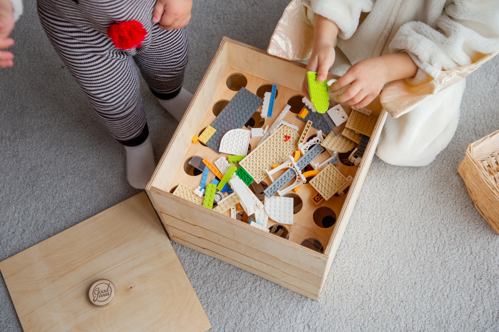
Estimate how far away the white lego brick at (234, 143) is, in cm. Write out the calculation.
Endpoints: (221, 138), (248, 144)
Real size: about 5.9 cm
Size in the image = sqrt((248 - 221)^2 + (144 - 138)^2) = 28 px
Focal length: about 370 px
Depth = focal length * real size / size in the image = 370 * 5.9 / 28 = 78.0 cm
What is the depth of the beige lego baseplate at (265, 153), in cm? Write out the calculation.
Endpoints: (248, 173), (295, 131)
Real size: about 13.2 cm
Size in the image = sqrt((295 - 248)^2 + (173 - 131)^2) = 63 px
Depth = focal length * real size / size in the image = 370 * 13.2 / 63 = 77.5 cm
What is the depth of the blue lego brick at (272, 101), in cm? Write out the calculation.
Endpoints: (275, 84), (269, 117)
Real size: about 7.4 cm
Size in the image = sqrt((275 - 269)^2 + (117 - 84)^2) = 34 px
Depth = focal length * real size / size in the image = 370 * 7.4 / 34 = 80.5 cm
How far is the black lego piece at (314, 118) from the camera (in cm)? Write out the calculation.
Endpoints: (298, 113), (330, 131)
Real size: about 7.8 cm
Size in the image = sqrt((330 - 298)^2 + (131 - 113)^2) = 37 px
Depth = focal length * real size / size in the image = 370 * 7.8 / 37 = 78.0 cm
